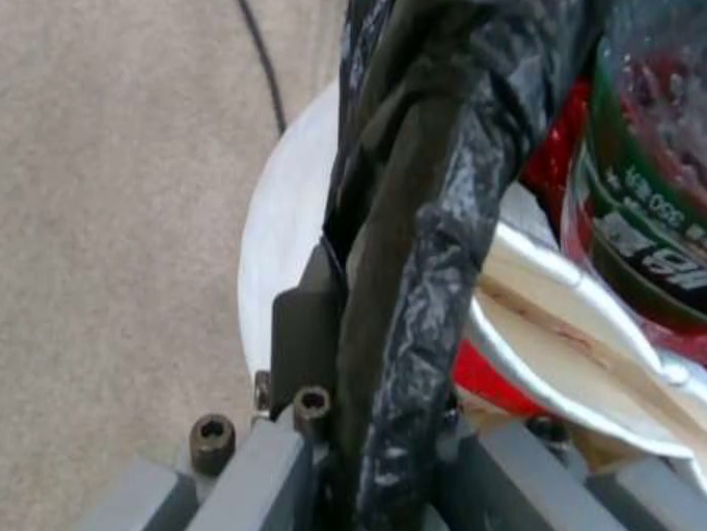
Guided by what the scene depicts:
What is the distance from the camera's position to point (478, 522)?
0.090m

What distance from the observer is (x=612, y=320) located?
122 millimetres

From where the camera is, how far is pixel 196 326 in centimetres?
41.4

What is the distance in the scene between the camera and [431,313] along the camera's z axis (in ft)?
0.252

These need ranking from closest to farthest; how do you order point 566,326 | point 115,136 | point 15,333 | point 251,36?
point 566,326
point 15,333
point 115,136
point 251,36

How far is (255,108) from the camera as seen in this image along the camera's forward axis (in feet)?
1.506

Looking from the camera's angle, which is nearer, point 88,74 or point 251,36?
point 88,74

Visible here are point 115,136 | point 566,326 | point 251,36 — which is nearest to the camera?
point 566,326

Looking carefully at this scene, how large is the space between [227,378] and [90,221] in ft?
0.493

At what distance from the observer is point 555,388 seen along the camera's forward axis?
12.9cm

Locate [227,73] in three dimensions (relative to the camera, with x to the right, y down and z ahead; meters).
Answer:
(-0.112, -0.128, 0.442)

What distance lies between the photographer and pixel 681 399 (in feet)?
0.428

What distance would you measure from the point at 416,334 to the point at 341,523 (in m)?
0.029

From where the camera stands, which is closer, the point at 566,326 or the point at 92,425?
the point at 566,326

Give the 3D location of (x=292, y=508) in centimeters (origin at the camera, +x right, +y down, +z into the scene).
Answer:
(-1.0, 3.1, 8.3)

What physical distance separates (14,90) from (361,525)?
0.368m

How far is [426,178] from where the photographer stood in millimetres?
77

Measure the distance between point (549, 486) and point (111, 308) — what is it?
14.21 inches

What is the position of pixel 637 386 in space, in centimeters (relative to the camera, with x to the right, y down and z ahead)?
(6.9, 2.2, 13.1)

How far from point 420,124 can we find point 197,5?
0.404 metres

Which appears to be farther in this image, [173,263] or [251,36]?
[251,36]

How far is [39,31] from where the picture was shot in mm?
344

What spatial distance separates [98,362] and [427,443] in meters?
0.349
